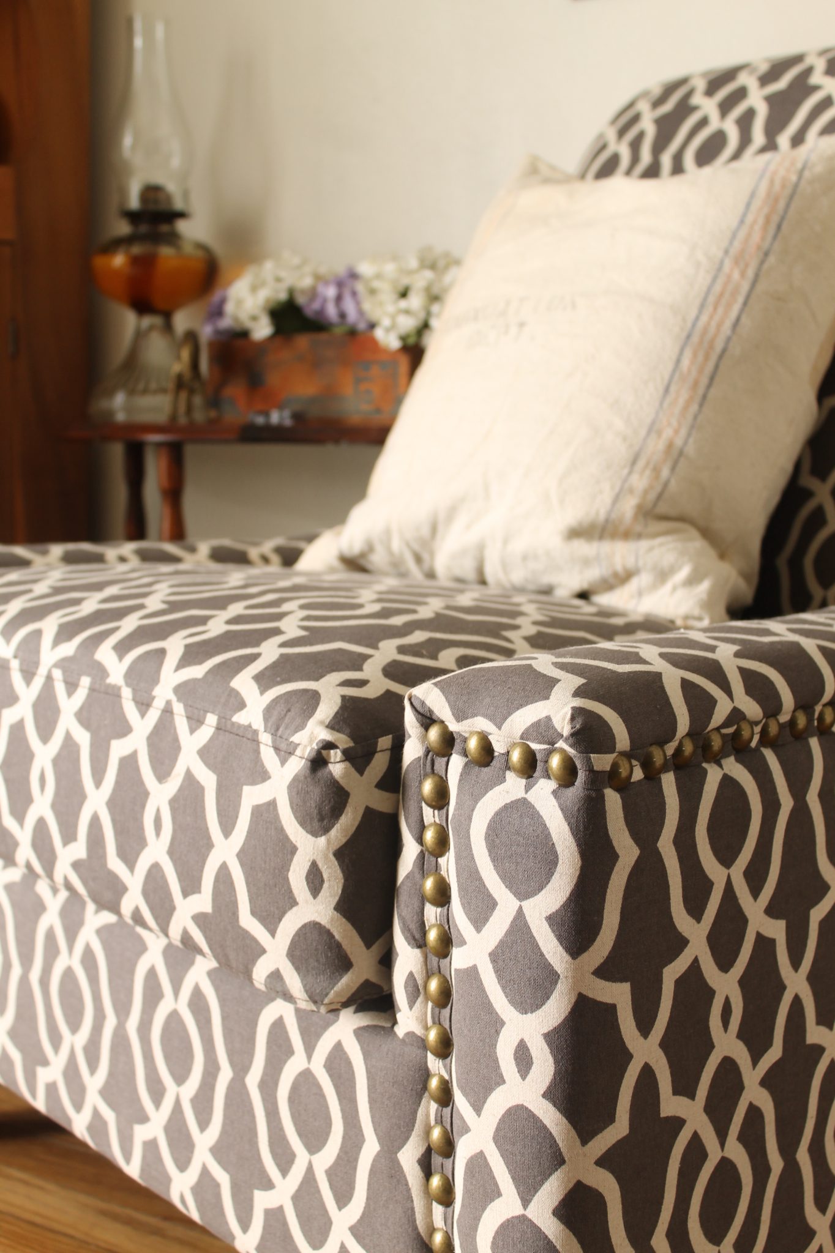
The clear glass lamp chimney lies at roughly 7.4 feet from the camera.
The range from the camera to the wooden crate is 6.9 feet.
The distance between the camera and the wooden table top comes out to 6.6 feet.
